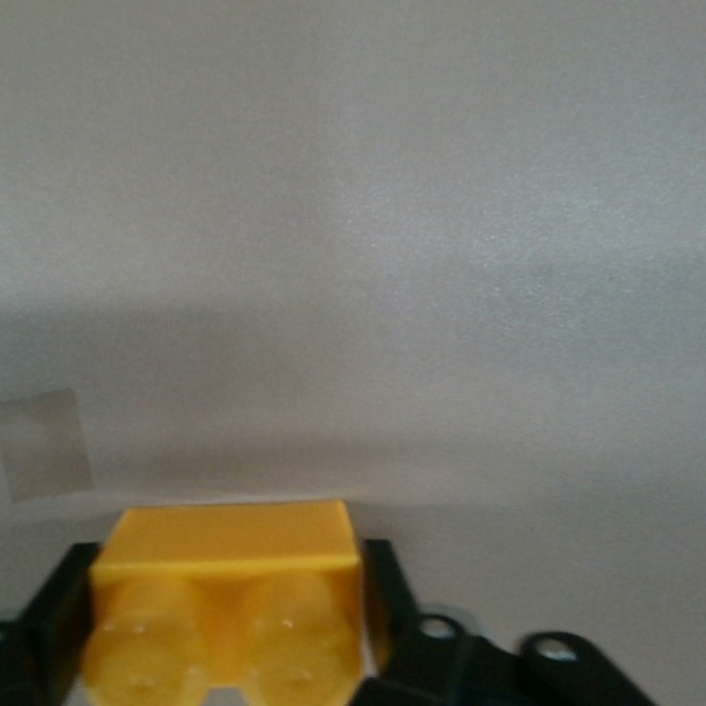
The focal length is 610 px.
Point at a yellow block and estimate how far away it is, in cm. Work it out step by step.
Pixel: (220, 595)
Edge pixels: (94, 603), (360, 603)
Size in the image = 360 - 94 = 266 px
Real size: about 6.1 cm
Distance from the camera = focal length * real size / size in the image = 610 * 6.1 / 266 = 14.0 cm
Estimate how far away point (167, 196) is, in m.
0.168
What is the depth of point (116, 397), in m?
0.172
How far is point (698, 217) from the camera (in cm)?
17.2
